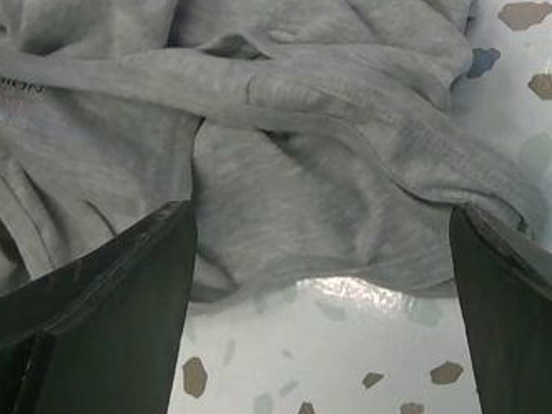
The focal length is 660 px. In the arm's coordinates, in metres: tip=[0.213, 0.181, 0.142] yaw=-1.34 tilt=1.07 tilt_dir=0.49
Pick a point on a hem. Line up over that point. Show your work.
Hem: pixel (321, 245)
Spot straight below the gripper: (462, 220)
Error right in the picture ≈ -0.063 m
Error up in the picture ≈ -0.010 m
Picture right, in the arm's axes = (cos(yaw), sin(yaw)) = (cos(-1.34), sin(-1.34)) = (0.229, -0.973)
Picture up, in the arm's axes = (-sin(yaw), cos(yaw)) = (0.973, 0.229)
Move = error right · picture right + error up · picture up = -0.063 · (0.229, -0.973) + (-0.010) · (0.973, 0.229) = (-0.024, 0.059) m
New position = tip + move = (0.213, 0.181) + (-0.024, 0.059) = (0.189, 0.240) m
Length of the move = √((-0.024)² + 0.059²) = 0.064 m
Lined up before the move (within 0.02 m)? 0.064 ≥ 0.02, so no
